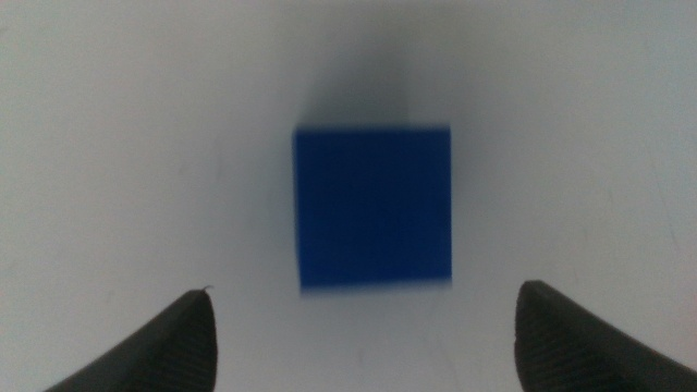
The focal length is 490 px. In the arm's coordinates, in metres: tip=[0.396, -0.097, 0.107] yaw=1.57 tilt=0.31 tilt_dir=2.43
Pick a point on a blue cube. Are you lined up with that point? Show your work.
Blue cube: pixel (374, 207)
Going straight down, the gripper lands at: (333, 275)
Error right in the picture ≈ 0.013 m
Error up in the picture ≈ 0.022 m
Picture right, in the arm's axes = (cos(yaw), sin(yaw)) = (cos(1.57), sin(1.57)) = (0.001, 1.000)
Picture up, in the arm's axes = (-sin(yaw), cos(yaw)) = (-1.000, 0.001)
Move = error right × picture right + error up × picture up = 0.013 × (0.001, 1.000) + 0.022 × (-1.000, 0.001) = (-0.022, 0.013) m
Target = tip + move = (0.396, -0.097) + (-0.022, 0.013) = (0.374, -0.084) m
Length of the move = √((-0.022)² + 0.013²) = 0.026 m
Lined up (within 0.02 m)? 0.026 ≥ 0.02, so no
